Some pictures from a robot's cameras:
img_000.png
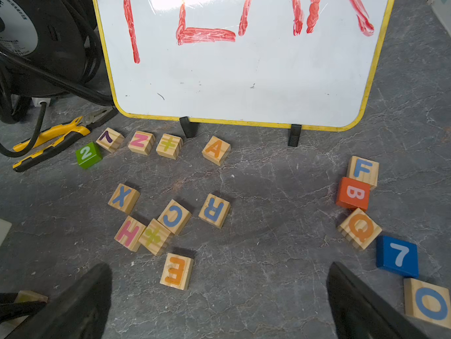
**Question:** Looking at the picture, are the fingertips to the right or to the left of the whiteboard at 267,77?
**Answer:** left

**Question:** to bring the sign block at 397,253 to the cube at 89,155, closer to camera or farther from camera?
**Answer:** farther

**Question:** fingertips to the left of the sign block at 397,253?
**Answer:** yep

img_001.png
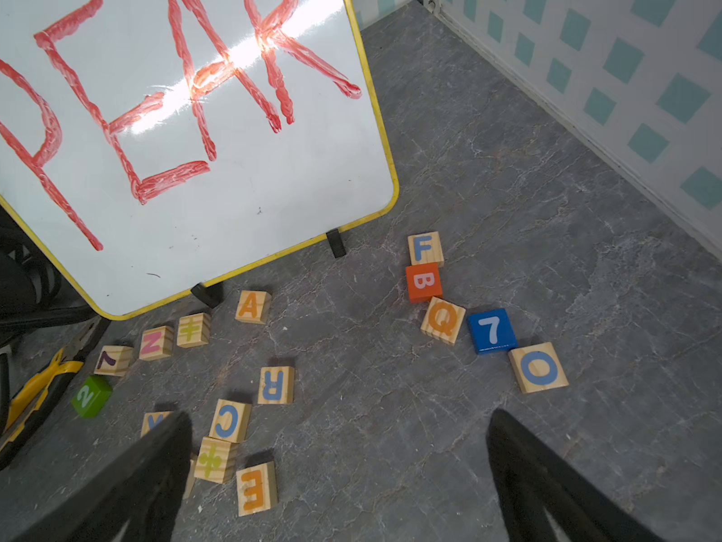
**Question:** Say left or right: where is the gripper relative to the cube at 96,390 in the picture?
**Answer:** right

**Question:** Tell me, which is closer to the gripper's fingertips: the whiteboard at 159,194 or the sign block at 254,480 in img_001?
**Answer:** sign block

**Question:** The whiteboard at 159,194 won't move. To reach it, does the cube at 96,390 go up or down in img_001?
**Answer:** up

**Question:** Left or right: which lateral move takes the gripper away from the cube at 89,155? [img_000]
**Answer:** right

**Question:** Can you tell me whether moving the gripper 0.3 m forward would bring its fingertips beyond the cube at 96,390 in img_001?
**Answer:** yep

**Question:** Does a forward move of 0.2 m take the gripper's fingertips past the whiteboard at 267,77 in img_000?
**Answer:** nope

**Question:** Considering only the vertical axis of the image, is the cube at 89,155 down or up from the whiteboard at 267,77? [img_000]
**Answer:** down

